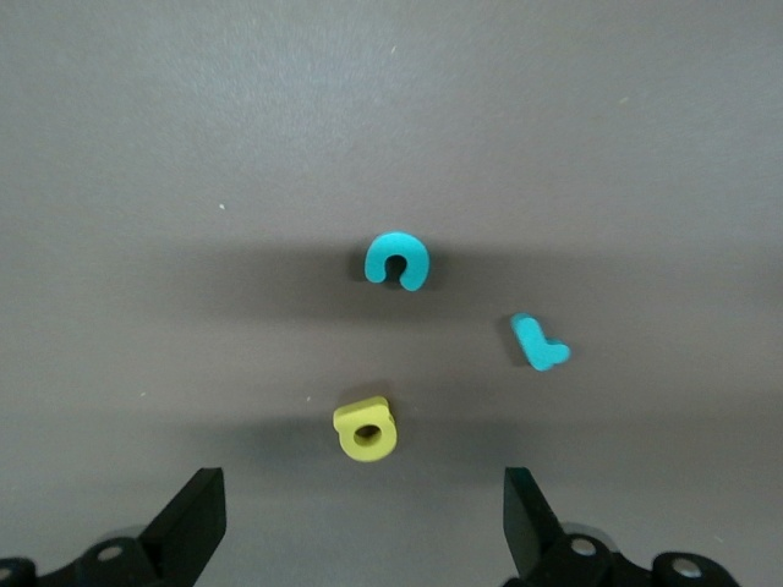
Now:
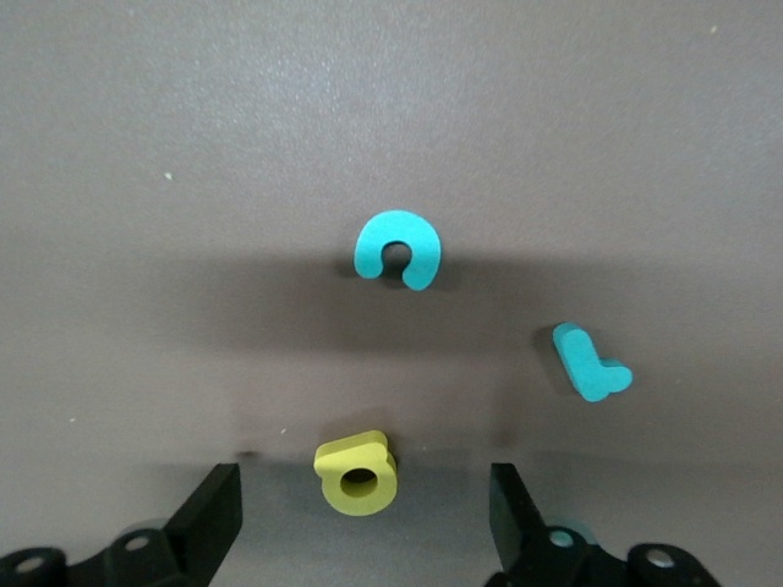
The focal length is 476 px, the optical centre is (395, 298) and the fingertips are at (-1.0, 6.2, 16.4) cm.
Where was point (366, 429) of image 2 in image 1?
[372, 395]
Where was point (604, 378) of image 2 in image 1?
[549, 353]
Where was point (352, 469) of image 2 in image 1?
[363, 426]
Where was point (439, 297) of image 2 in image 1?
[427, 294]
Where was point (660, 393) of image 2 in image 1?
[591, 363]
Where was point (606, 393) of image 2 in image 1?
[550, 364]
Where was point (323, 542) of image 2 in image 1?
[339, 483]
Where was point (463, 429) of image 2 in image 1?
[445, 394]
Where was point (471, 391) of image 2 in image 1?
[451, 366]
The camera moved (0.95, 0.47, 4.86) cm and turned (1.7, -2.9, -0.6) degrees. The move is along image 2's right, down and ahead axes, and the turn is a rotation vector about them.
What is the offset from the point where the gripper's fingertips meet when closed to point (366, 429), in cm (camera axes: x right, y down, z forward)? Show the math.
In image 1: (372, 395)
Lens distortion: small
Corrected for the turn = (372, 395) rotated by (-1.7, 2.9, 0.6) degrees = (395, 410)
Parallax in x = 395 - 366 = 29 px
Pixels from centre = 395 - 395 = 0 px
Depth = (focal length * move right - pixels from centre * move ahead) / parallax = (476 * 0.95 - 0 * 4.86) / 29 = (452.2 - 0) / 29 = 452.2 / 29 = 15.6 cm
Right of the camera = (x - centre x) * depth / focal length = (366 - 395) * 15.6 / 476 = -1.0 cm
Down from the camera = (y - centre y) * depth / focal length = (429 - 298) * 15.6 / 476 = 4.3 cm
From the fingertips = (right, down, depth) - fingertips = (-1.0, 4.3, 15.6) - (-1.0, 6.2, 16.4) = (0.0, -1.9, -0.8) cm
Between the fingers? no
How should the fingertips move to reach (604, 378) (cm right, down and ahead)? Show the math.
In image 1: (549, 353)
Lens distortion: small
Corrected for the turn = (549, 353) rotated by (-1.7, 2.9, 0.6) degrees = (576, 370)
Parallax in x = 576 - 604 = -28 px
Pixels from centre = 576 - 395 = 181 px
Depth = (focal length * move right - pixels from centre * move ahead) / parallax = (476 * 0.95 - 181 * 4.86) / (-28) = (452.2 - 879.66) / (-28) = -427.46 / (-28) = 15.3 cm
Right of the camera = (x - centre x) * depth / focal length = (604 - 395) * 15.3 / 476 = 6.7 cm
Down from the camera = (y - centre y) * depth / focal length = (378 - 298) * 15.3 / 476 = 2.6 cm
From the fingertips = (right, down, depth) - fingertips = (6.7, 2.6, 15.3) - (-1.0, 6.2, 16.4) = (7.7, -3.6, -1.1) cm
Between the fingers? no
